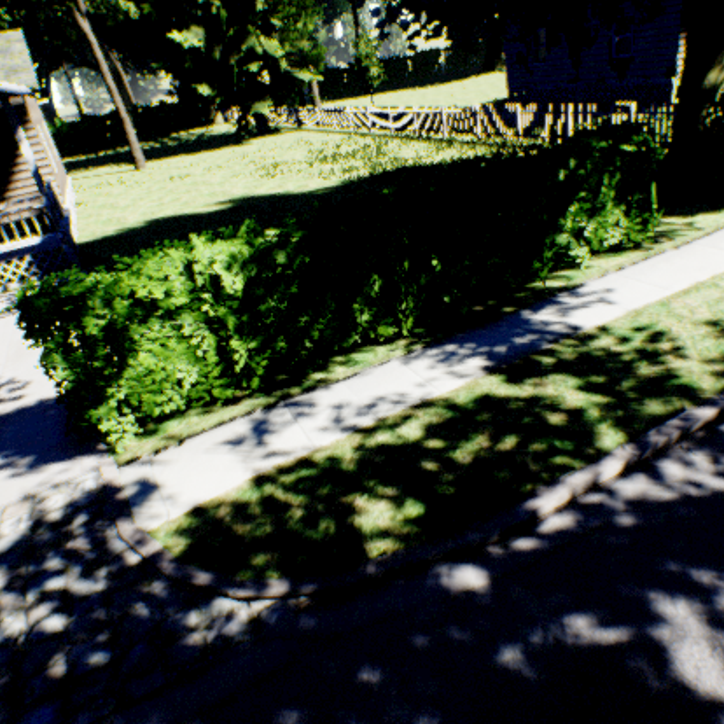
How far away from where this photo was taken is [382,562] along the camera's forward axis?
4.74 metres

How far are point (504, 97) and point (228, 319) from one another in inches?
1351

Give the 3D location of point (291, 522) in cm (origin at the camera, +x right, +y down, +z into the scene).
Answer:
(-67, 150, 534)

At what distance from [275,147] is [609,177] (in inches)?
1029

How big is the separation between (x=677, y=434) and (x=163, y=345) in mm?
5855

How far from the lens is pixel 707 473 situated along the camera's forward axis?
201 inches

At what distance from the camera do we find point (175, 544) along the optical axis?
5345 millimetres

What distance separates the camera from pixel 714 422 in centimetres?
568

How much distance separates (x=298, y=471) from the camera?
235 inches

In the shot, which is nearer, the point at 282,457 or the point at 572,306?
the point at 282,457

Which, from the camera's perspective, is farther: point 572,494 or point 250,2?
point 250,2

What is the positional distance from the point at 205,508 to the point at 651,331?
5.83 m

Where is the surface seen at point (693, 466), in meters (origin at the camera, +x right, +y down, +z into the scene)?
(3.09, 0.96, 5.22)

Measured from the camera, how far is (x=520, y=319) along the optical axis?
8118 mm

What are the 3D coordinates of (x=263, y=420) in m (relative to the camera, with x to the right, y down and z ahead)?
(-1.22, 0.72, 6.95)

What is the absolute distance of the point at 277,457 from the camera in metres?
6.25

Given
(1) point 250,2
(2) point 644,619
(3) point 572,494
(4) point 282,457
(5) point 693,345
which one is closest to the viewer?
(2) point 644,619

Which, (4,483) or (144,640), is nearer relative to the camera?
(144,640)

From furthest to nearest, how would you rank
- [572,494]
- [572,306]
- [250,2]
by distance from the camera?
[250,2], [572,306], [572,494]

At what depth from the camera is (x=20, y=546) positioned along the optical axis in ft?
19.0

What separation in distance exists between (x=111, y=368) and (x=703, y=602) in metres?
6.30

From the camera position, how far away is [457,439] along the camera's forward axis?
5.97m

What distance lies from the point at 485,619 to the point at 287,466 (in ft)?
8.72
